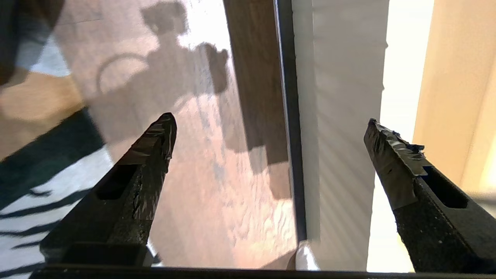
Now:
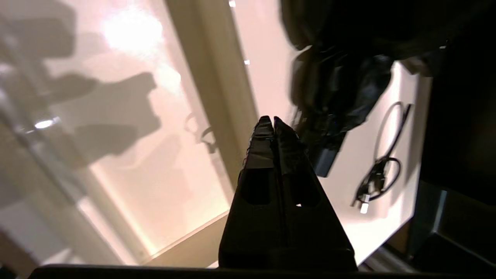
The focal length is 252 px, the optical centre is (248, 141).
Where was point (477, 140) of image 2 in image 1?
out of view
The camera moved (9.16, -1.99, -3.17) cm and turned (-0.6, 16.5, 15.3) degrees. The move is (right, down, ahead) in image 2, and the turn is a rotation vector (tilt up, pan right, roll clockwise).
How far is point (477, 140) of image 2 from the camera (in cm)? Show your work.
In image 1: out of view, so can't triangulate
Depth by eye ~ 46.3 cm
